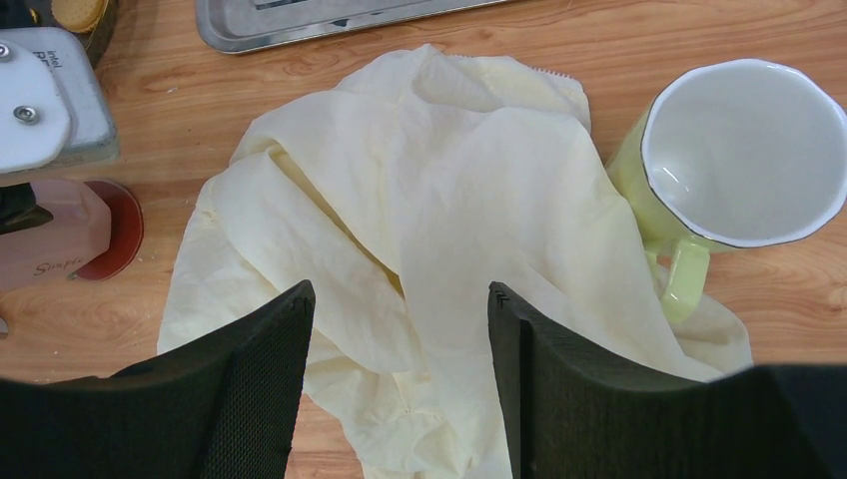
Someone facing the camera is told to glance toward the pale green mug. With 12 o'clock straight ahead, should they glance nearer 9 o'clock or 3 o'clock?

9 o'clock

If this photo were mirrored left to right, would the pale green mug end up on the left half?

yes

